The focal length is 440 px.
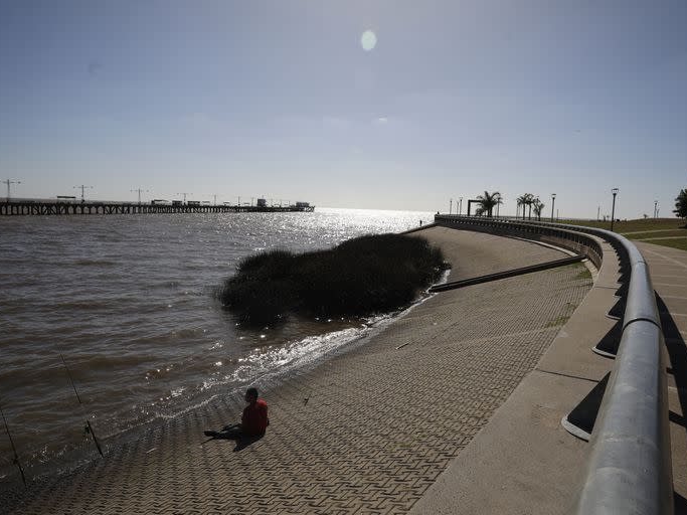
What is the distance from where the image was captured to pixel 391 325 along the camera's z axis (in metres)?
17.2

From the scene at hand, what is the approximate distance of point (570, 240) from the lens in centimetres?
2732

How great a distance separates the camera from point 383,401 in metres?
7.72

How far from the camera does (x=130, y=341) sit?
1487cm

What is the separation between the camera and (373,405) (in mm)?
7651

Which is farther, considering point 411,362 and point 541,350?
point 411,362

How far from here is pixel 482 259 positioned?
34288mm

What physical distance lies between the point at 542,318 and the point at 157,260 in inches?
1259

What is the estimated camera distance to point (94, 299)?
20.7 metres

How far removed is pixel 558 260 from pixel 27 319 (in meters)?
23.4

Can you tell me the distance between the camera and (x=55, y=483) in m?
7.40

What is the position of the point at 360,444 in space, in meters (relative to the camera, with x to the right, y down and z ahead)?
(0.24, 2.56, 6.06)

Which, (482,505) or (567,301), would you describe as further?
(567,301)

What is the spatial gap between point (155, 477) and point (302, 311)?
521 inches

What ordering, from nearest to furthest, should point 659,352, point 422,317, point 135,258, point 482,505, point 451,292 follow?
1. point 659,352
2. point 482,505
3. point 422,317
4. point 451,292
5. point 135,258

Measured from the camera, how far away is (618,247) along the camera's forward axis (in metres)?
13.8

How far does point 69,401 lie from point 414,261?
24301mm

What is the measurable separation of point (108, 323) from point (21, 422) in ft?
25.4

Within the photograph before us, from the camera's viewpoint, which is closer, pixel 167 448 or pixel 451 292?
pixel 167 448

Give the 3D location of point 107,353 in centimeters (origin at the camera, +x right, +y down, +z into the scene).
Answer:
(-722, 294, 1358)

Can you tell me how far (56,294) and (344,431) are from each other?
20.3 m

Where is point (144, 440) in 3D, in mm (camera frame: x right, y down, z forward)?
(-3898, 3578, 8695)

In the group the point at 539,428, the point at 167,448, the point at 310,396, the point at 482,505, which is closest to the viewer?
the point at 482,505
